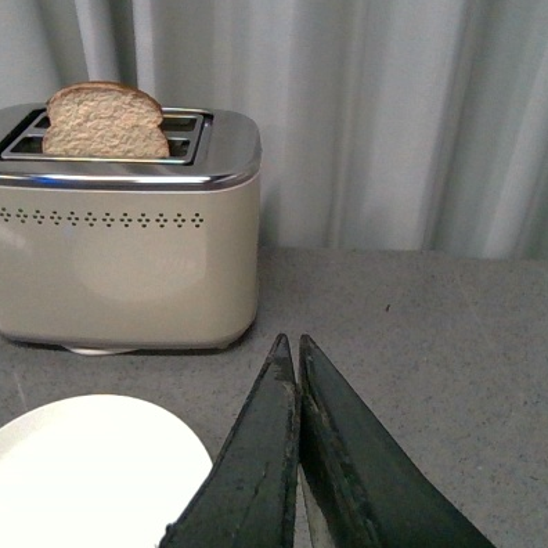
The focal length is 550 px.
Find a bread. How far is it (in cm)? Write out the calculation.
Position in the image: (101, 121)
Opposite edges: (49, 118), (161, 121)
Size in pixels = √((161 - 49)² + (121 - 118)²) = 112 px
Real size ≈ 9.0 cm
Depth = focal length · real size / size in pixels = 550 · 9.0 / 112 = 44.2 cm
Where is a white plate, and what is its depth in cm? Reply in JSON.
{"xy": [89, 471], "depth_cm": 39.5}
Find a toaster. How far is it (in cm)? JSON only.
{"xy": [98, 253], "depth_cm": 43.2}
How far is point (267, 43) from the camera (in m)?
0.564
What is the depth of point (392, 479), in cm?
6.5
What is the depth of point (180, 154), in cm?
44.2
